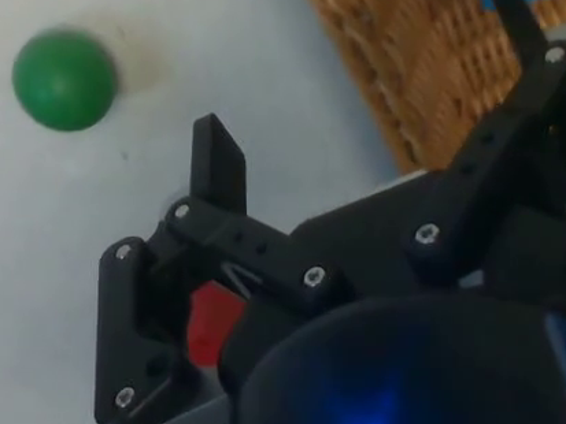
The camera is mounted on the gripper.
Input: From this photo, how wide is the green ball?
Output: 4.3 centimeters.
